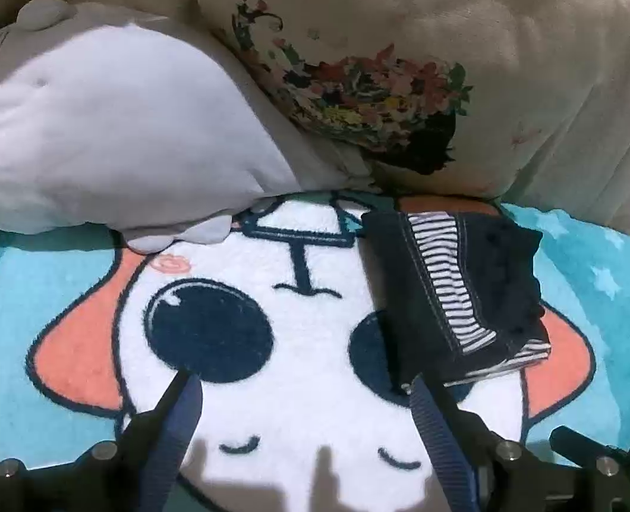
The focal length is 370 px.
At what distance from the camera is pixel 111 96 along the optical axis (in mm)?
221

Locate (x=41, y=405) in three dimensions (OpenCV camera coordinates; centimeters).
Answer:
(-20.7, 11.0, 20.2)

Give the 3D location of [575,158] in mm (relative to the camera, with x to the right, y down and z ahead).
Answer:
(338, -132, 376)

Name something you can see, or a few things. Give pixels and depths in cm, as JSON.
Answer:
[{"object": "grey-white plush pillow", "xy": [102, 148], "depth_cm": 23.1}, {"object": "cartoon-face blanket", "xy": [286, 356], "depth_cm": 26.2}, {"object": "dark navy pants", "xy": [459, 291], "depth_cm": 26.4}, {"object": "floral cushion", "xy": [399, 35], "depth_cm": 21.1}]

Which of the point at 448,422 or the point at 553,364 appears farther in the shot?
the point at 553,364

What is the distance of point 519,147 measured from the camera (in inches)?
11.92

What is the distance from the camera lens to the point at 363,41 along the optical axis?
0.723 ft

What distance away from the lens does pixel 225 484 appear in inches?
7.70

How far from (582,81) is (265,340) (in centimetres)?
34.7

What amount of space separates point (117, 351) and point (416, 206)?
32.0 cm

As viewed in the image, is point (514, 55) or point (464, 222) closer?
point (514, 55)

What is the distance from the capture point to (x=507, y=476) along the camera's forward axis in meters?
0.064

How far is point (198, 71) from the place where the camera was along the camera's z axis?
0.242 metres

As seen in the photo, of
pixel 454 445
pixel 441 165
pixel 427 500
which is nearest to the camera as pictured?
pixel 454 445

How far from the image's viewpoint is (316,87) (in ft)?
0.876

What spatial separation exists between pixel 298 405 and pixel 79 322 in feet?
0.628

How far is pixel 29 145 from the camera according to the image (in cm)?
21.3

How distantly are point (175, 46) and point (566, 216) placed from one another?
1.686ft
